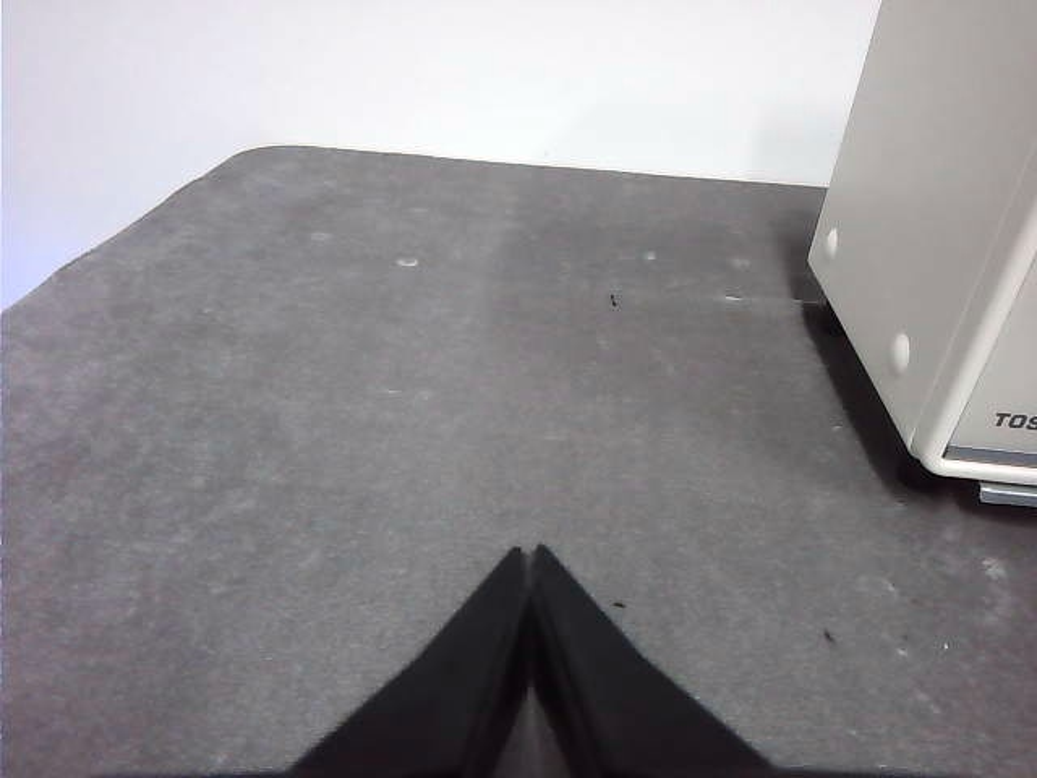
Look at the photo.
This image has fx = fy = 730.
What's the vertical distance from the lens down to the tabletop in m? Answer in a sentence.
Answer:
The lens's height over the tabletop is 0.212m.
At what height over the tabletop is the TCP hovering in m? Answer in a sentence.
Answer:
The fingertips are 0.120m off the tabletop.
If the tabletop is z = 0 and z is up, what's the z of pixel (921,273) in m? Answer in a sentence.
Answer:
Relative to the tabletop, the height of pixel (921,273) is 0.090m.
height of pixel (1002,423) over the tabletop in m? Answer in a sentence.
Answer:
Pixel (1002,423) is 0.053m above the tabletop.
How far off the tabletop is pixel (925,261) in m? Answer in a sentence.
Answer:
Pixel (925,261) is 0.095m above the tabletop.
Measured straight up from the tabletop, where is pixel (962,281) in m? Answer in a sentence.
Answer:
Measured up from the tabletop, pixel (962,281) is at 0.102m.
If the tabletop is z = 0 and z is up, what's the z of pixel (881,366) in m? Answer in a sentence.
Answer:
Pixel (881,366) is 0.040m above the tabletop.
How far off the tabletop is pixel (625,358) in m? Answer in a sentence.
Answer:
Pixel (625,358) is 0.000m above the tabletop.
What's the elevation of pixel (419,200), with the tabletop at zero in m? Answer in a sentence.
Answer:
Relative to the tabletop, the height of pixel (419,200) is 0.000m.
